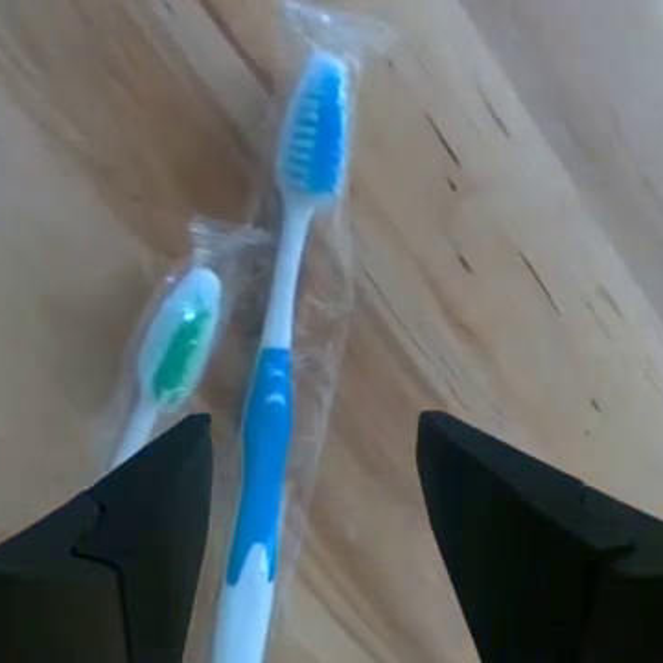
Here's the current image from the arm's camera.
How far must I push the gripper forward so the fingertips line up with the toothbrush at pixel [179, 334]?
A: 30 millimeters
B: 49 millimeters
A: 30 millimeters
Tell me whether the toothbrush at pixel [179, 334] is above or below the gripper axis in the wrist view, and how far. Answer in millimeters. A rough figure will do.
Up 7 millimeters
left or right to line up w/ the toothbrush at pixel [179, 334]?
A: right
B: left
B: left
